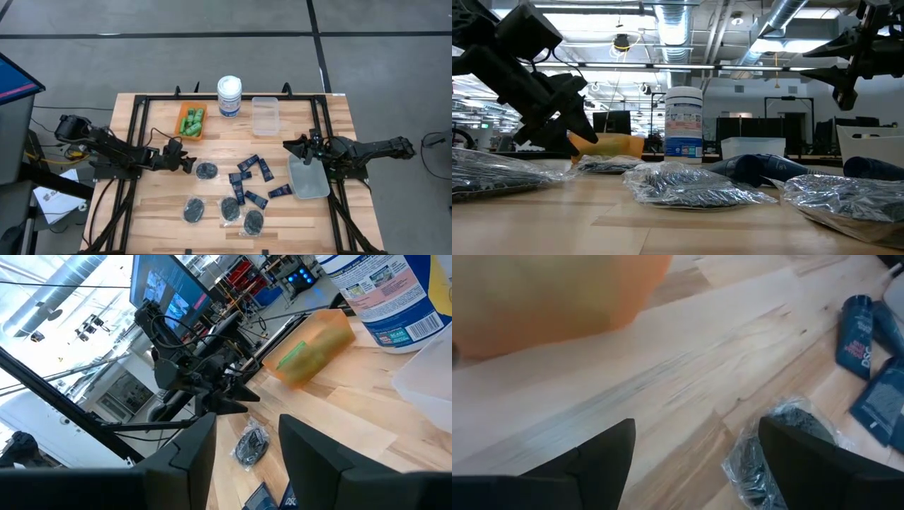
Prompt: Estimate the true distance between the packet @ 749,469 and point 690,309.
A: 90 millimeters B: 133 millimeters C: 61 millimeters
Response: B

Prompt: Estimate the true distance between point 832,316 and point 677,466.
A: 101 millimeters B: 278 millimeters C: 461 millimeters D: 167 millimeters
Response: B

Prompt: Estimate the true distance between point 557,454 and point 586,479.
A: 36 millimeters B: 67 millimeters
Response: B

Prompt: Estimate the true distance between point 718,337 and point 637,444.
A: 173 millimeters B: 112 millimeters C: 72 millimeters D: 47 millimeters
Response: B

Prompt: Range to point 637,444?
A: 132 millimeters B: 67 millimeters
Response: A

Prompt: Along the viewing direction, how far away is point 586,479?
A: 61 millimeters B: 113 millimeters
Response: A

Prompt: How far back from the lens is the packet @ 749,469?
A: 370 millimeters B: 236 millimeters C: 96 millimeters D: 150 millimeters
Response: D

Prompt: Find the depth of point 690,309.
A: 364 millimeters B: 195 millimeters C: 1261 millimeters D: 677 millimeters
Response: B

